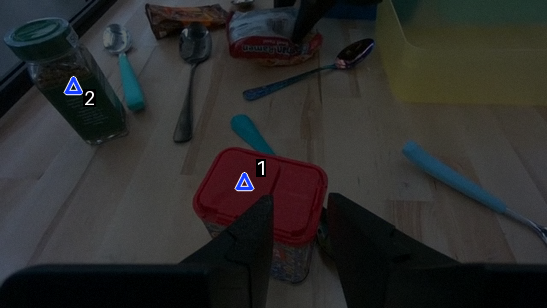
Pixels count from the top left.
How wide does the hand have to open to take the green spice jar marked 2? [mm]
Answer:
approximately 50 mm
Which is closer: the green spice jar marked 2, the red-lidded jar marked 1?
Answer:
the red-lidded jar
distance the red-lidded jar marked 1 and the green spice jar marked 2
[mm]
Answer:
approximately 187 mm
